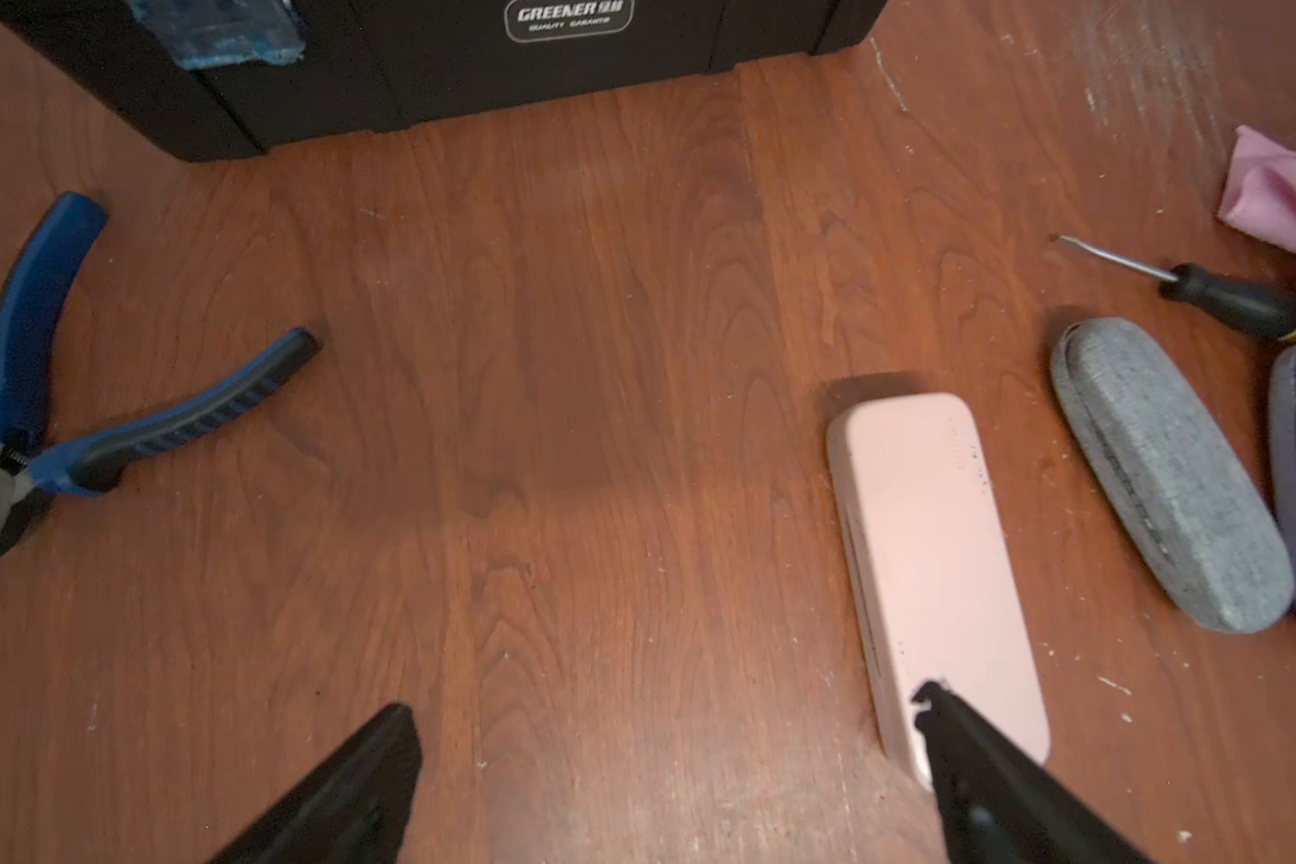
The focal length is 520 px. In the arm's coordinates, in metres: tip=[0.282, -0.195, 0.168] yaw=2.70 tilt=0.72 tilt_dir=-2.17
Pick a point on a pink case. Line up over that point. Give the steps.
Pink case: pixel (923, 532)
Where the gripper would land: (634, 605)
Gap right in the picture ≈ 0.132 m
Gap up in the picture ≈ 0.032 m
Picture right, in the arm's axes = (cos(yaw), sin(yaw)) = (cos(2.70), sin(2.70)) = (-0.904, 0.427)
Picture up, in the arm's axes = (-sin(yaw), cos(yaw)) = (-0.427, -0.904)
Move = gap right × picture right + gap up × picture up = 0.132 × (-0.904, 0.427) + 0.032 × (-0.427, -0.904) = (-0.133, 0.027) m
Target = tip + move = (0.282, -0.195) + (-0.133, 0.027) = (0.149, -0.168) m
Length of the move = √((-0.133)² + 0.027²) = 0.136 m
Lined up before moving (within 0.02 m)? 0.136 ≥ 0.02, so no
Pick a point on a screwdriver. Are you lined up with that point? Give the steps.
Screwdriver: pixel (1255, 309)
Where the gripper would land: (634, 605)
Gap right in the picture ≈ 0.363 m
Gap up in the picture ≈ 0.153 m
Picture right, in the arm's axes = (cos(yaw), sin(yaw)) = (cos(2.70), sin(2.70)) = (-0.904, 0.427)
Picture up, in the arm's axes = (-sin(yaw), cos(yaw)) = (-0.427, -0.904)
Move = gap right × picture right + gap up × picture up = 0.363 × (-0.904, 0.427) + 0.153 × (-0.427, -0.904) = (-0.393, 0.017) m
Target = tip + move = (0.282, -0.195) + (-0.393, 0.017) = (-0.111, -0.178) m
Length of the move = √((-0.393)² + 0.017²) = 0.393 m
Lined up (within 0.02 m)? 0.393 ≥ 0.02, so no
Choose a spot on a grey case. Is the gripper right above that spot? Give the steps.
Grey case: pixel (1182, 493)
Where the gripper would land: (634, 605)
Gap right in the picture ≈ 0.265 m
Gap up in the picture ≈ 0.049 m
Picture right, in the arm's axes = (cos(yaw), sin(yaw)) = (cos(2.70), sin(2.70)) = (-0.904, 0.427)
Picture up, in the arm's axes = (-sin(yaw), cos(yaw)) = (-0.427, -0.904)
Move = gap right × picture right + gap up × picture up = 0.265 × (-0.904, 0.427) + 0.049 × (-0.427, -0.904) = (-0.260, 0.069) m
Target = tip + move = (0.282, -0.195) + (-0.260, 0.069) = (0.022, -0.126) m
Length of the move = √((-0.260)² + 0.069²) = 0.269 m
Lined up (within 0.02 m)? 0.269 ≥ 0.02, so no
